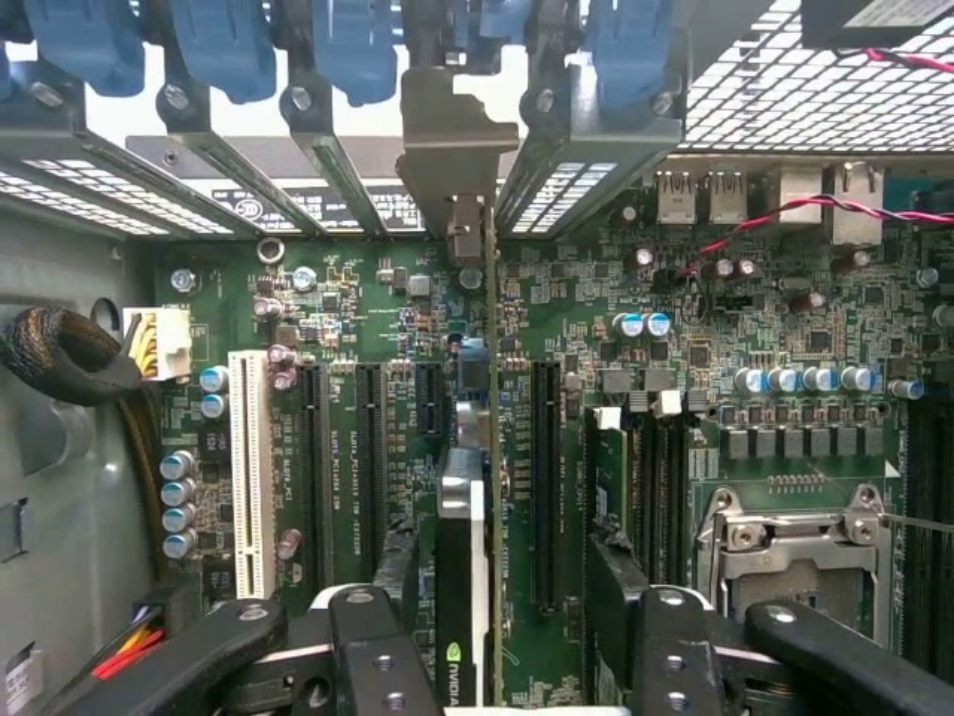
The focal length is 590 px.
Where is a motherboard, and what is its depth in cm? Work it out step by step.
Position in the image: (704, 406)
Opposite edges: (166, 483), (904, 442)
Apparent size = √((904 − 166)² + (483 − 442)²) = 739 px
Physical size ≈ 27.0 cm
Depth = focal length × physical size / apparent size = 590 × 27.0 / 739 = 21.6 cm
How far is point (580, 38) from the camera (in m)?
0.095
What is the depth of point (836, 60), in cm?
11.6
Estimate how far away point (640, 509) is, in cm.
21.4
